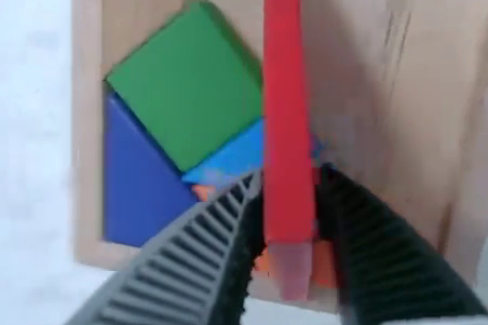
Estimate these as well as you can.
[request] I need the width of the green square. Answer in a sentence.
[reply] The span of the green square from edge to edge is 3.8 centimetres.
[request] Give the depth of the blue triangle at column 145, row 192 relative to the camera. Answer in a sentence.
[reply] In camera coordinates, the blue triangle at column 145, row 192 has a depth of 15.1 centimetres.
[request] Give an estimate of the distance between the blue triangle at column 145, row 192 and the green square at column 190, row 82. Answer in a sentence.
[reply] The segment joining the blue triangle at column 145, row 192 and the green square at column 190, row 82 has a length of 4.0 centimetres.
